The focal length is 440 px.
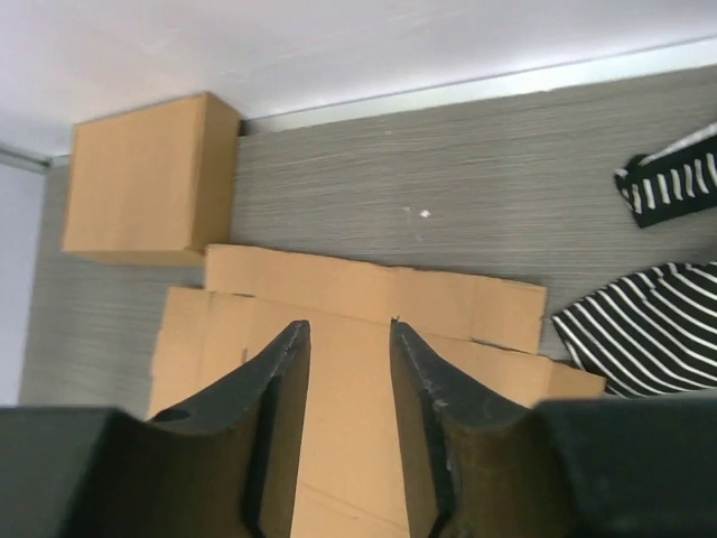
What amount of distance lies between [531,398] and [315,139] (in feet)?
1.132

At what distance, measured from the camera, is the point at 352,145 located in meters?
0.472

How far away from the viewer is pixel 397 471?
410 millimetres

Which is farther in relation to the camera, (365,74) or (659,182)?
(365,74)

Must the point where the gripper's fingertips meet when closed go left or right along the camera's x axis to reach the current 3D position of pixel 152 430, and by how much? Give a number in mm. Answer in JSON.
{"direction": "left", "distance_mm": 17}

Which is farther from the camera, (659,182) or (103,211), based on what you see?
(103,211)

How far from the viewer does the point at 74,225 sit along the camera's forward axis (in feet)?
1.974

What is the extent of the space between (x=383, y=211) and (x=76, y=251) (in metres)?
0.436

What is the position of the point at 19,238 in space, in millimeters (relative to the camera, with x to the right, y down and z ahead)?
(-592, -64, 774)

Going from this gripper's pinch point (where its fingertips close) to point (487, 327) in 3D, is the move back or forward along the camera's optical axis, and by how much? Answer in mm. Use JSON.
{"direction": "forward", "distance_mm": 236}

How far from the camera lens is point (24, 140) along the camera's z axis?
72.6 cm

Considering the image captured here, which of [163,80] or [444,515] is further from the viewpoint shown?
[163,80]

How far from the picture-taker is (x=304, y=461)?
45.9 centimetres

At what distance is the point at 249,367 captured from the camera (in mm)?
101

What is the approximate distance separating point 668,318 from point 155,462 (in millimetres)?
346

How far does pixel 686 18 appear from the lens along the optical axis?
1.066 ft

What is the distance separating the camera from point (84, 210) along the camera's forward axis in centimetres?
59.4

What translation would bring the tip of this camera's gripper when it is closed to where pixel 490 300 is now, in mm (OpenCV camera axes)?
(123, 6, 237)

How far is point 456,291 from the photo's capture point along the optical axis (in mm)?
402

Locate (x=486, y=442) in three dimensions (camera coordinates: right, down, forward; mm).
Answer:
(14, 17, 45)

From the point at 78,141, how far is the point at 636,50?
67.3cm

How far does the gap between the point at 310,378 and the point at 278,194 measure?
0.213 metres

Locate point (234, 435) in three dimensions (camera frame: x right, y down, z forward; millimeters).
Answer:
(-17, 23, 62)

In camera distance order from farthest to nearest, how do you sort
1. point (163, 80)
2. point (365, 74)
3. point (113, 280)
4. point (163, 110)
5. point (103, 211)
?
point (113, 280)
point (103, 211)
point (163, 110)
point (163, 80)
point (365, 74)

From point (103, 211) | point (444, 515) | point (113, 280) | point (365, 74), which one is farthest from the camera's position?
point (113, 280)

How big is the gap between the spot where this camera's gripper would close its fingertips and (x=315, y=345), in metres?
0.325
